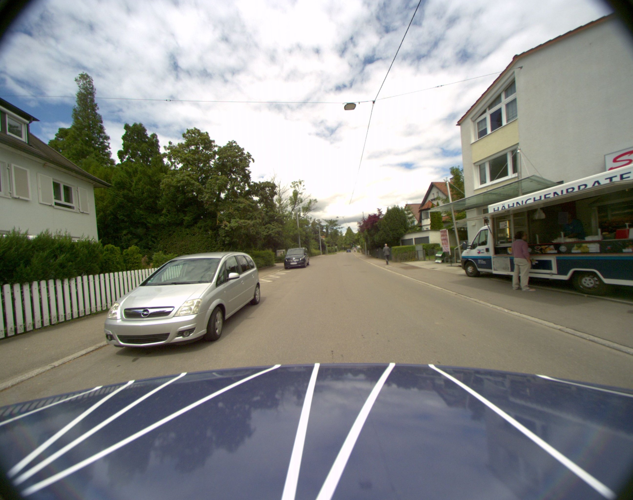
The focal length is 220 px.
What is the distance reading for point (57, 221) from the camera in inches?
448

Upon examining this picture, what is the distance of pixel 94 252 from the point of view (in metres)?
6.16

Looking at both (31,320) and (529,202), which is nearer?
(31,320)

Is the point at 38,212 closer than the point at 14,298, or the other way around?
the point at 14,298

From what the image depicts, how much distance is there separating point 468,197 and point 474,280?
7.07 metres

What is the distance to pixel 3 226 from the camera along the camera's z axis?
9074 mm

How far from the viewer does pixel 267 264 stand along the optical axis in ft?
71.9

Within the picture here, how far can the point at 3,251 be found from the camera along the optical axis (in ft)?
14.2

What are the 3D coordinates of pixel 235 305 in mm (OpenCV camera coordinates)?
(-1823, 1162, 4904)

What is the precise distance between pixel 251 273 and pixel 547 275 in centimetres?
817

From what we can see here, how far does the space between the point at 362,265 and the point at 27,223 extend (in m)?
19.9

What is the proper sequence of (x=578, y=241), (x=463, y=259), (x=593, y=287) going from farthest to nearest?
(x=463, y=259) → (x=578, y=241) → (x=593, y=287)

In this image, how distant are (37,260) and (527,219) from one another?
42.3 feet

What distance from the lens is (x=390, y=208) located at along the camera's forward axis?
26.7 metres

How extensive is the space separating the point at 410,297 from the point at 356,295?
70.9 inches

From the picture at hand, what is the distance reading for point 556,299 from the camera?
568cm

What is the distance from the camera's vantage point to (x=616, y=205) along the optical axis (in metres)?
5.75

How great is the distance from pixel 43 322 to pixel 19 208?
915 cm

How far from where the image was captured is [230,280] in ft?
16.1

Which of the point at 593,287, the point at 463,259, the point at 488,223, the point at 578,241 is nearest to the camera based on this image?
the point at 593,287

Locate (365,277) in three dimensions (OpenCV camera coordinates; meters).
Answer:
(2.68, 1.40, 12.47)

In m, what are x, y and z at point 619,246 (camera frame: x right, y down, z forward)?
(6.36, -0.13, 4.68)

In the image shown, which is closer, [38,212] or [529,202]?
[529,202]
